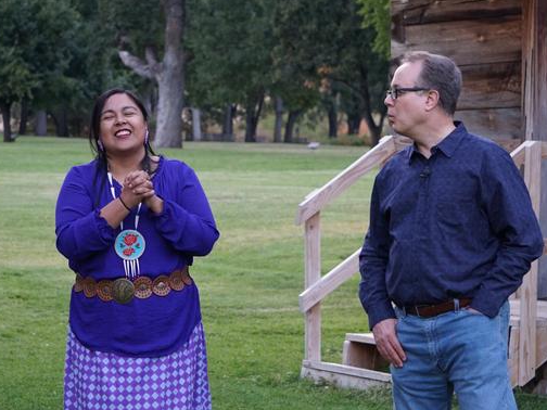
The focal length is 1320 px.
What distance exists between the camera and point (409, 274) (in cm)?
449

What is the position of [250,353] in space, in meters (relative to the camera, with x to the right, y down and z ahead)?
(-0.18, 1.16, 10.34)

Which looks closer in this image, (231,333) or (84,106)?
(231,333)

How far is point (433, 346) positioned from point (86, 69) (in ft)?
195

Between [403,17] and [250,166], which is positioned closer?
[403,17]

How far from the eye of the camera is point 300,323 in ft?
39.9

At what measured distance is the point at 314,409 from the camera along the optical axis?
26.3 ft

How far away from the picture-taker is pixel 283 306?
43.8 feet

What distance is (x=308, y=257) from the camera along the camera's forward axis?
8.84 metres

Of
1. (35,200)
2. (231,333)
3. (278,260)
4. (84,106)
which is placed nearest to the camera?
(231,333)

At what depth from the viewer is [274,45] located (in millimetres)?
61066

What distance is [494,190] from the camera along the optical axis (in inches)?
174

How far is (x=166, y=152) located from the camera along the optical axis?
52.9 metres

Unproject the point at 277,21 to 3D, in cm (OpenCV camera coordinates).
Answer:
(16, -791, 5663)

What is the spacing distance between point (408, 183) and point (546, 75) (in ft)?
16.1

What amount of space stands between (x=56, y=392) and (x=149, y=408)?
4.01 meters

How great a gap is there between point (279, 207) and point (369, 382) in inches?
606

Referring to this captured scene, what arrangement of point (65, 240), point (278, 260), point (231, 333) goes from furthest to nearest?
point (278, 260) → point (231, 333) → point (65, 240)

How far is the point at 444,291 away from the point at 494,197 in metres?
0.36

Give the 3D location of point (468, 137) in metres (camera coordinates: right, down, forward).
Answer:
(0.67, -0.23, 4.54)

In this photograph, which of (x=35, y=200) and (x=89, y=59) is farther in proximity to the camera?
(x=89, y=59)

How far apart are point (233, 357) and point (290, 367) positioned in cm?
59

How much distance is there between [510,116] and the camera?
368 inches
